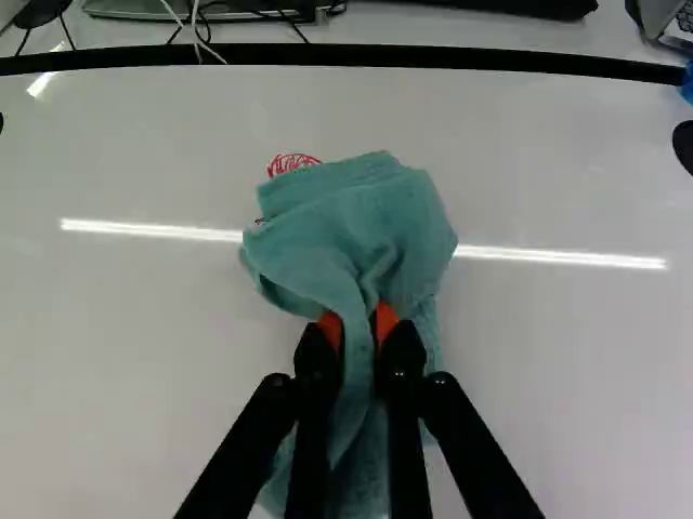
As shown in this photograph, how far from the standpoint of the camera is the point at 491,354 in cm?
20.5

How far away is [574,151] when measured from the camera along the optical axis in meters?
0.257

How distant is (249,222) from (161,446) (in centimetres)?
18.8

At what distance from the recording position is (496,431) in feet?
0.624

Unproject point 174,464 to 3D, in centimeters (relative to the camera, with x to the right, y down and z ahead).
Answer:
(-13.3, 14.3, 18.4)

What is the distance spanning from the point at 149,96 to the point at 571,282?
46.3 cm

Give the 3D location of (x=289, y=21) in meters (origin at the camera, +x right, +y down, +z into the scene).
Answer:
(-0.078, -0.291, 0.297)

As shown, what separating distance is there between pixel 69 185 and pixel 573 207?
491mm

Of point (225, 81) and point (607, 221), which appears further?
point (225, 81)

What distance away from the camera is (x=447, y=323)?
21.2 cm

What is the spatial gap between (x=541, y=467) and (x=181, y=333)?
0.294 m

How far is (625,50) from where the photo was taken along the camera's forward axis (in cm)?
29.1

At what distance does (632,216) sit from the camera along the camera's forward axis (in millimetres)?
238

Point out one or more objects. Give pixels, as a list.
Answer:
- towel [357, 227]

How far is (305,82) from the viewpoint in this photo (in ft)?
0.926

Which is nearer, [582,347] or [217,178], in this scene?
[582,347]

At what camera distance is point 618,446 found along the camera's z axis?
0.612 ft

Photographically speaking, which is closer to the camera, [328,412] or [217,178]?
[328,412]
